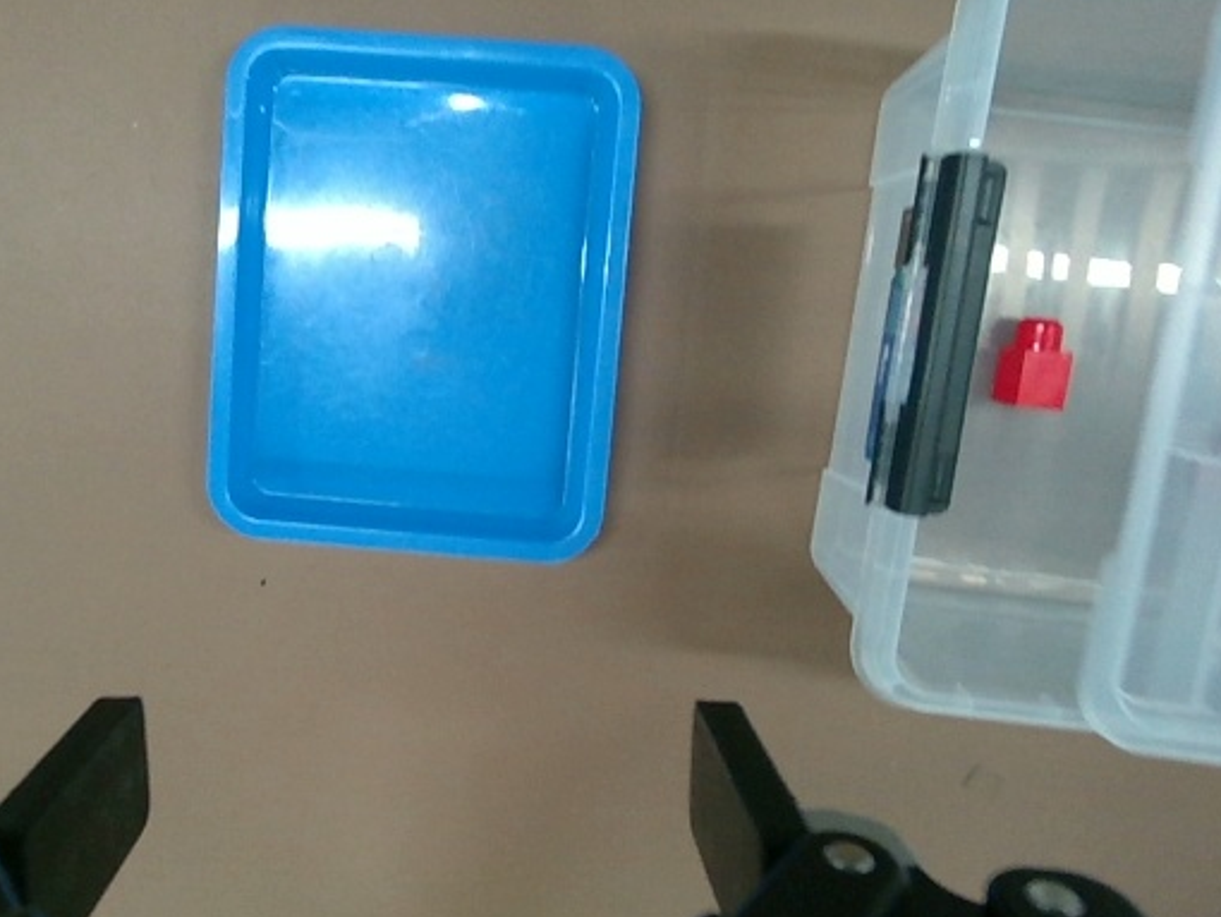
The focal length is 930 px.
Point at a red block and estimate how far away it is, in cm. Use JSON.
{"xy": [1033, 365], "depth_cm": 58.8}
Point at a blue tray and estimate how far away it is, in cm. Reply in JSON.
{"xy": [422, 288], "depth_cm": 62.6}
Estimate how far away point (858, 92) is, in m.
0.604
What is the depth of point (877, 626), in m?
0.472
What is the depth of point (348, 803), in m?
0.670
